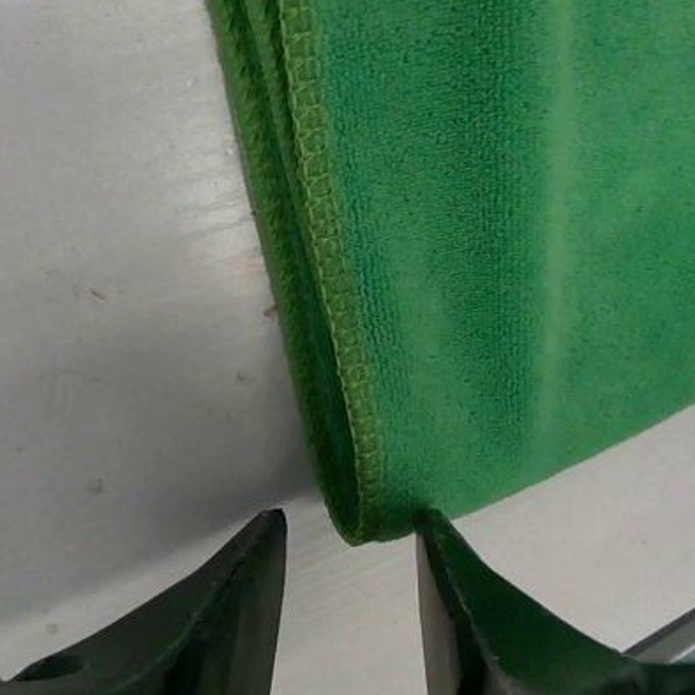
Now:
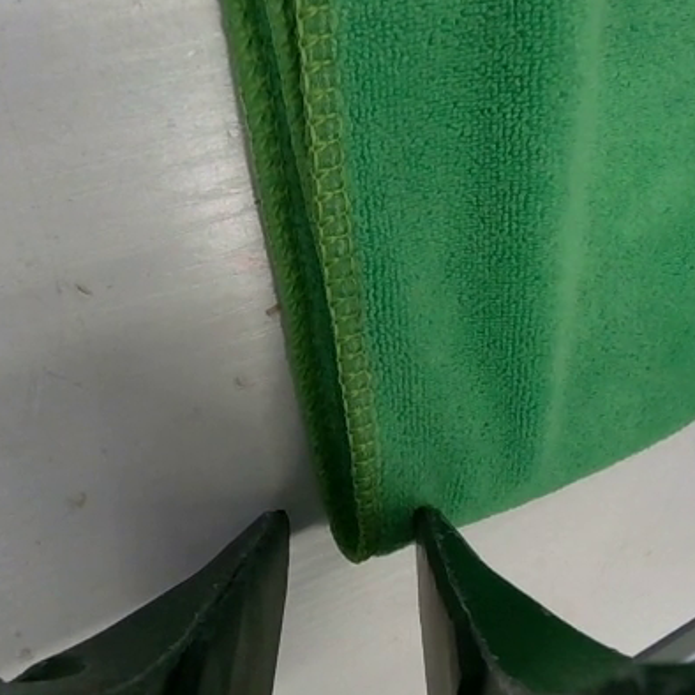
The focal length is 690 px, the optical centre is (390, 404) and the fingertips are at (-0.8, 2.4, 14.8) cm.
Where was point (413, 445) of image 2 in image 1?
[414, 435]
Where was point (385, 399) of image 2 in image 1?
[384, 390]
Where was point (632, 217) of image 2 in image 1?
[605, 216]
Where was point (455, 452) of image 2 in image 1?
[448, 438]
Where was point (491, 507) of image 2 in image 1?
[486, 495]
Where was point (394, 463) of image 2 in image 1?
[397, 456]
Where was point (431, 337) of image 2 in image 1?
[420, 329]
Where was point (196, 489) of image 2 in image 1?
[203, 477]
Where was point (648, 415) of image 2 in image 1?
[631, 404]
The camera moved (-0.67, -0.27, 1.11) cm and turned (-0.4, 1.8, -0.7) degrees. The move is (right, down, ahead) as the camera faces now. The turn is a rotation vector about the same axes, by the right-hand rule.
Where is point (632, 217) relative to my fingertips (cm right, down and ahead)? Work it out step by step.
In image 1: (605, 216)
Lens distortion: small
Corrected for the turn = (605, 216) rotated by (0.4, -1.8, 0.7) degrees = (584, 215)
Disparity in x = 584 - 632 = -48 px
Pixels from centre = 584 - 390 = 194 px
Depth = (focal length * move right - pixels from centre * move ahead) / disparity = (690 * (-0.67) - 194 * 1.11) / (-48) = (-462.3 - 215.34) / (-48) = -677.64 / (-48) = 14.1 cm
Right of the camera = (x - centre x) * depth / focal length = (632 - 390) * 14.1 / 690 = 4.9 cm
Down from the camera = (y - centre y) * depth / focal length = (217 - 404) * 14.1 / 690 = -3.8 cm
From the fingertips = (right, down, depth) - fingertips = (4.9, -3.8, 14.1) - (-0.8, 2.4, 14.8) = (5.7, -6.2, -0.7) cm
Between the fingers? no
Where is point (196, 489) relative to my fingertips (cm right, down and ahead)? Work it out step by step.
In image 1: (203, 477)
Lens distortion: small
Corrected for the turn = (203, 477) rotated by (0.4, -1.8, 0.7) degrees = (179, 470)
Disparity in y = 470 - 489 = -19 px
Pixels from centre = 470 - 404 = 66 px
Depth = (focal length * move down - pixels from centre * move ahead) / disparity = (690 * (-0.27) - 66 * 1.11) / (-19) = (-186.3 - 73.26) / (-19) = -259.56 / (-19) = 13.7 cm
Right of the camera = (x - centre x) * depth / focal length = (196 - 390) * 13.7 / 690 = -3.9 cm
Down from the camera = (y - centre y) * depth / focal length = (489 - 404) * 13.7 / 690 = 1.7 cm
From the fingertips = (right, down, depth) - fingertips = (-3.9, 1.7, 13.7) - (-0.8, 2.4, 14.8) = (-3.1, -0.7, -1.1) cm
Between the fingers? maybe
